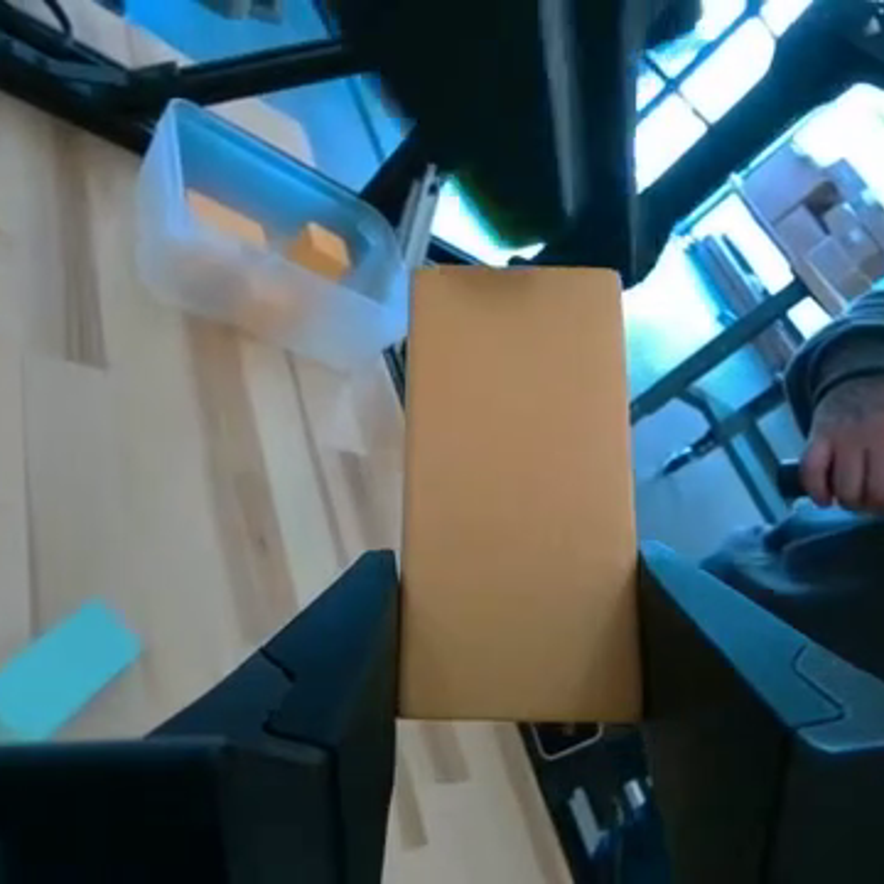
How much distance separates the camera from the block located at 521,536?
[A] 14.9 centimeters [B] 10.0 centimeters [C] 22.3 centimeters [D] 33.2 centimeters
[B] 10.0 centimeters

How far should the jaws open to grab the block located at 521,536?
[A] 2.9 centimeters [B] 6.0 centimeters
[A] 2.9 centimeters

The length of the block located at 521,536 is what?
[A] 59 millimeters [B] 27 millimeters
[A] 59 millimeters

